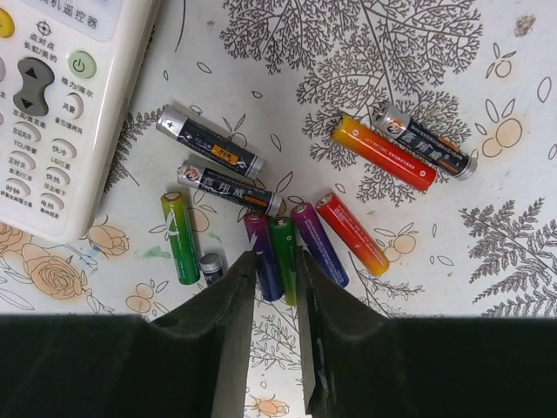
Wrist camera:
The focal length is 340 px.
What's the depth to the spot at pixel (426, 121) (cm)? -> Approximately 13.0 cm
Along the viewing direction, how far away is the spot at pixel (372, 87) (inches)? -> Approximately 4.9 in
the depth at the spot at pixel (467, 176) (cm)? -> Approximately 12.9 cm
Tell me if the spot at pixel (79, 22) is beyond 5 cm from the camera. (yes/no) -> Yes
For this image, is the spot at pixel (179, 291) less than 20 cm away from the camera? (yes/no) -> Yes
